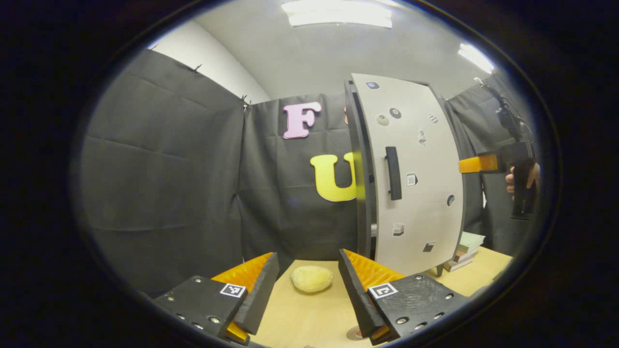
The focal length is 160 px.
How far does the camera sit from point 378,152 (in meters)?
0.404

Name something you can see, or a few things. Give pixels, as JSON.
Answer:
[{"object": "black vertical handle", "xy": [393, 172]}, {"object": "round coaster", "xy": [356, 333]}, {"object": "wooden table", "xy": [300, 319]}]

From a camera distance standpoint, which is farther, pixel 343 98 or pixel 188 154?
pixel 343 98

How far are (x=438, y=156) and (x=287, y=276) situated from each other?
3.017 ft

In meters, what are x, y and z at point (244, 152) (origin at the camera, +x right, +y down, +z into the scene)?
(-0.464, -0.184, 1.047)

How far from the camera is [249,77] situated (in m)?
1.793

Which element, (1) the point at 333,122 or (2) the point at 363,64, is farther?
(2) the point at 363,64

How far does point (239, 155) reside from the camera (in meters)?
1.064

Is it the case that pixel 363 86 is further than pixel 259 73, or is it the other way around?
pixel 259 73

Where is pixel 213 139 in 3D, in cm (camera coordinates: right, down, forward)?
(-60.9, -26.3, 84.3)

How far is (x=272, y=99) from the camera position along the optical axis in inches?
103.70

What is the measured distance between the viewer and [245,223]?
3.137ft

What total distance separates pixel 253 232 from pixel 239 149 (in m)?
0.692

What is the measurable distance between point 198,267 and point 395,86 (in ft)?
4.356

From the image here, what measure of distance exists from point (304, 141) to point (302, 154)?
104 millimetres

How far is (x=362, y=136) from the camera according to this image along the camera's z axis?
1.570 ft

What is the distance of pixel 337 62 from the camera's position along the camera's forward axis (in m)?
1.636

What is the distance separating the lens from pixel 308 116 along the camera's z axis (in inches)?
41.59
